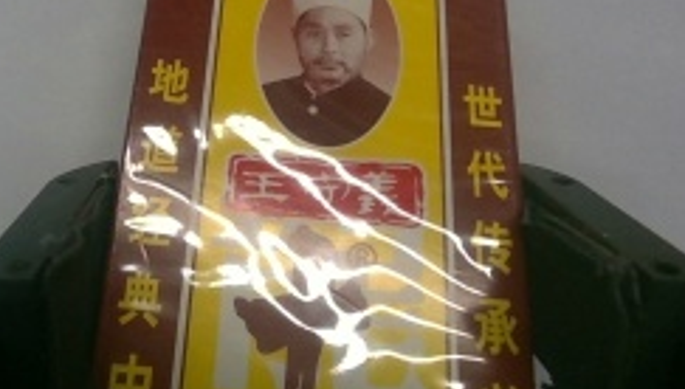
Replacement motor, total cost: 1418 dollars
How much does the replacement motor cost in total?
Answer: The replacement motor costs 1418 dollars in total.
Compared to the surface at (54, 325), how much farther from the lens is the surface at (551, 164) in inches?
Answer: 3 inches
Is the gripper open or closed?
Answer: Open, jaws wide apart
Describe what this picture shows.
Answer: A shiny plastic-wrapped package in yellow and dark red, printed with Chinese characters and an oval portrait of a man, is seen up close against a pale background.
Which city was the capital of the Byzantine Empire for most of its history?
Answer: Constantinople
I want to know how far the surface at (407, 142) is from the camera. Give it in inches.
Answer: 3 inches
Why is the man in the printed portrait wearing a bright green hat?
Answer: The hat in the portrait is white, not bright green.
